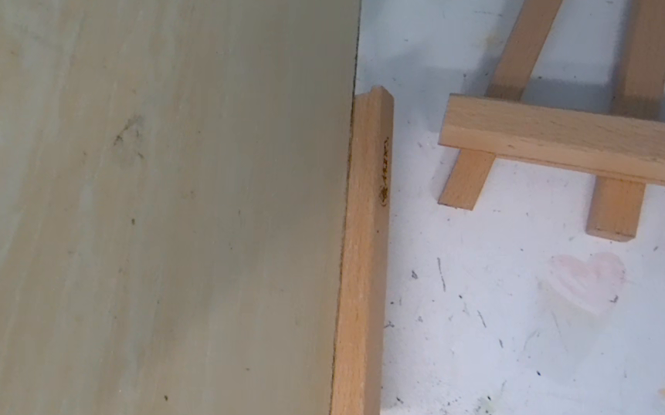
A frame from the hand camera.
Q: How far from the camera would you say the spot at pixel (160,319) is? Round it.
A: 17 cm
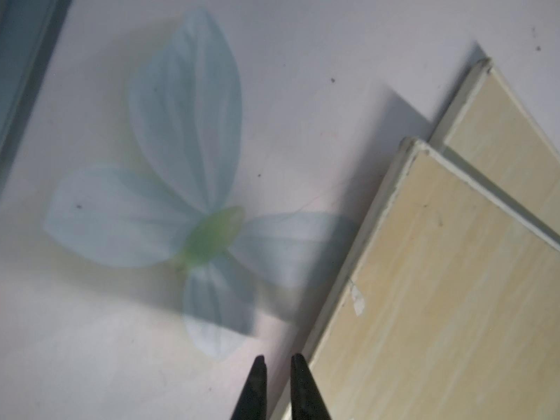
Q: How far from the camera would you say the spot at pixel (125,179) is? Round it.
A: 8 cm
